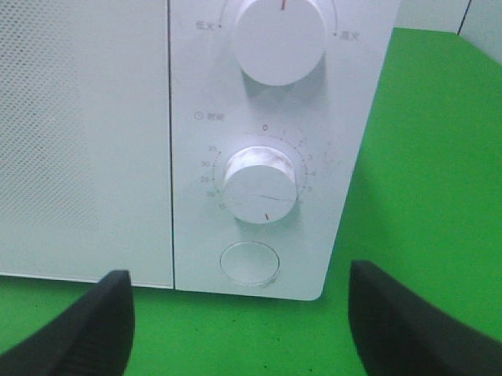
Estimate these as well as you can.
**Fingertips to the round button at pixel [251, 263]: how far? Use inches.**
5.1 in.

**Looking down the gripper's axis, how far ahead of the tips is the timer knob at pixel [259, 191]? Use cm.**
8.5 cm.

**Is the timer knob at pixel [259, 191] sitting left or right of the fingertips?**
Right.

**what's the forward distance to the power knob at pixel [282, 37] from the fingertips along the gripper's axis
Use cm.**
6.8 cm.

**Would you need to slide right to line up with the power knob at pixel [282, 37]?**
Yep.

